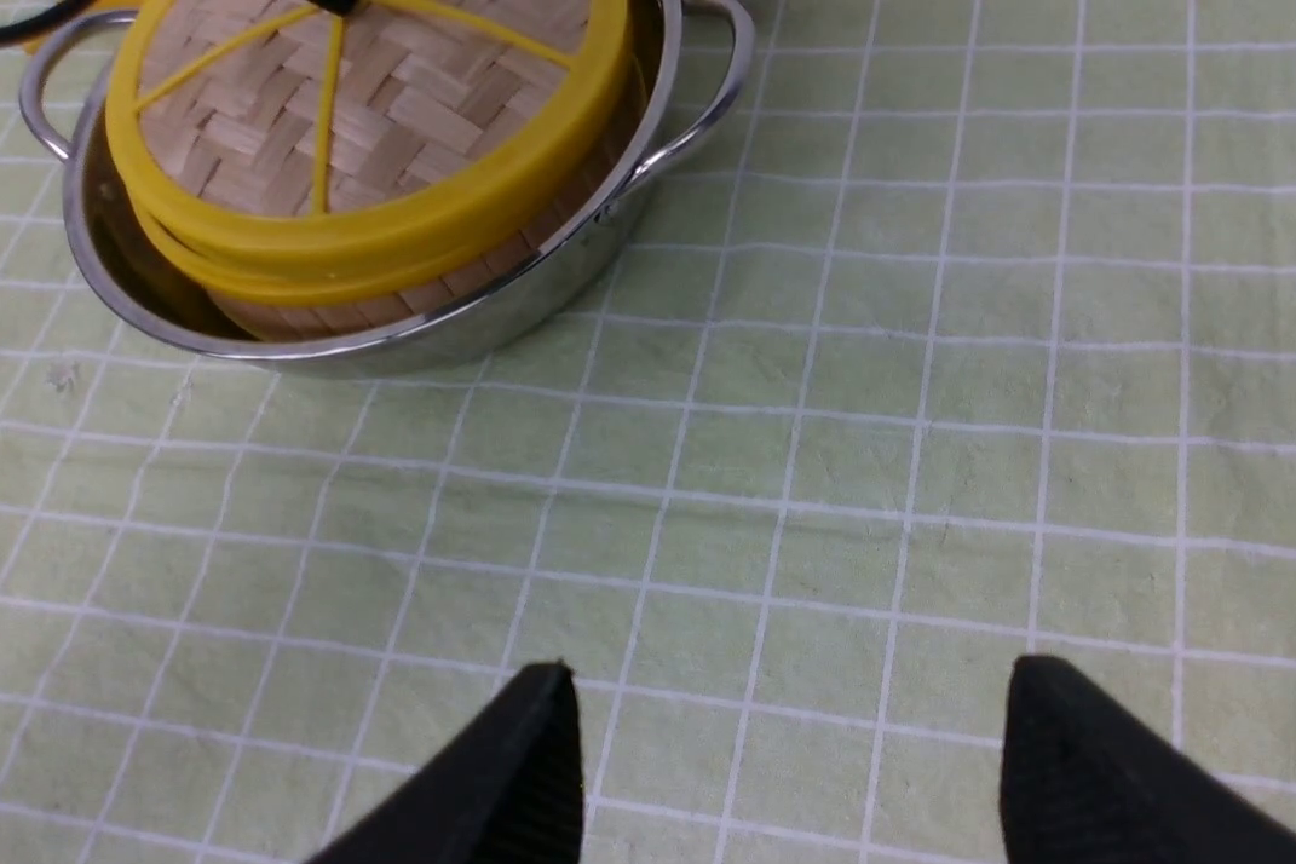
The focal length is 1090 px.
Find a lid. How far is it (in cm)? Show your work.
Pixel: (341, 137)
Endpoints: (113, 152), (587, 152)
Span in the image = 587 − 113 = 474 px
True span ≈ 19.2 cm
Depth = focal length × true span / span in the image = 1090 × 19.2 / 474 = 44.2 cm
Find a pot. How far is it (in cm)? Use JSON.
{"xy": [148, 292], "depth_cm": 46.1}
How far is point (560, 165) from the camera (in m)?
0.428
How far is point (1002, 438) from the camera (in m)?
0.426
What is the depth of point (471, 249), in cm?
42.7
